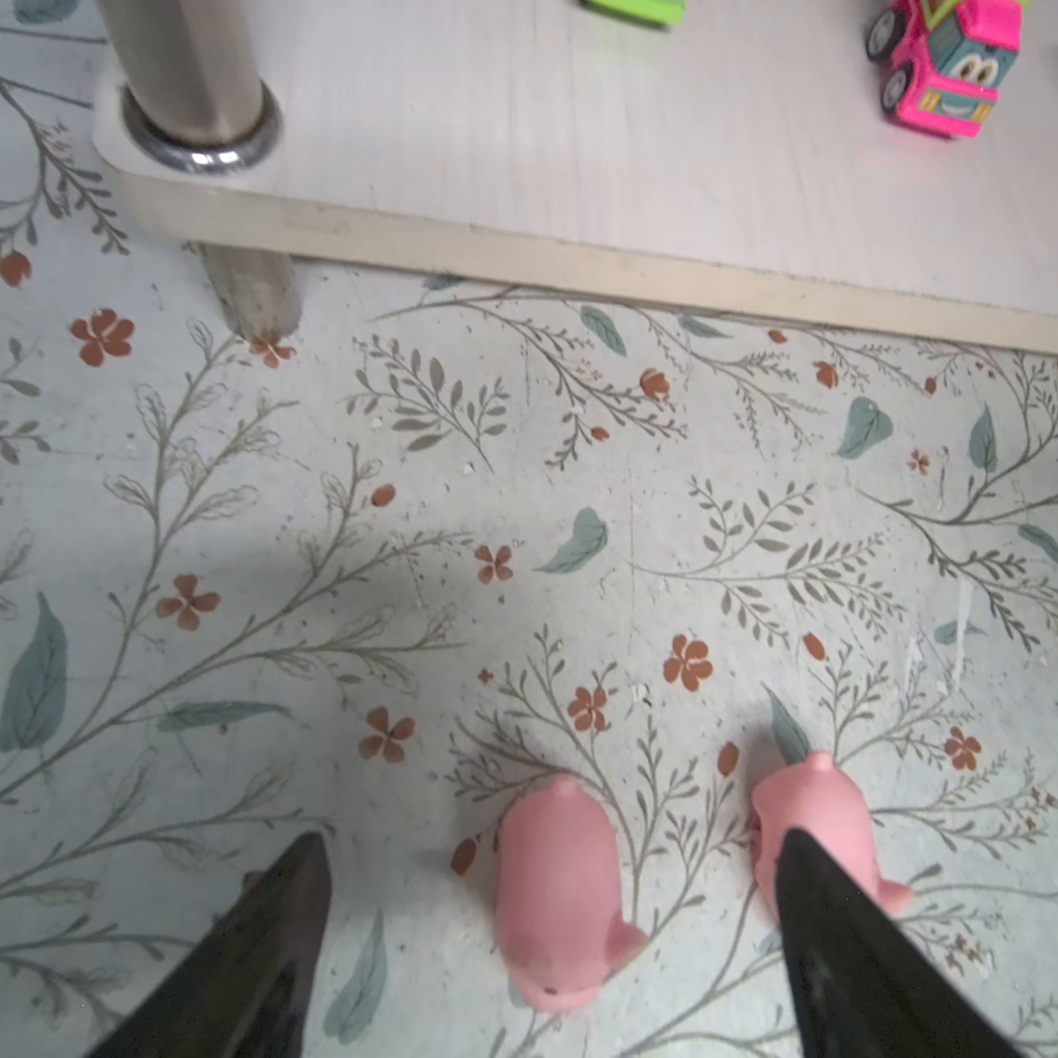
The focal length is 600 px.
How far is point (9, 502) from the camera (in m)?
0.157
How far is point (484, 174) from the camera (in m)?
0.145
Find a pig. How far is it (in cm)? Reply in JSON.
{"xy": [565, 937], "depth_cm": 13.7}
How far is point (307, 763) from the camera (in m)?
0.156
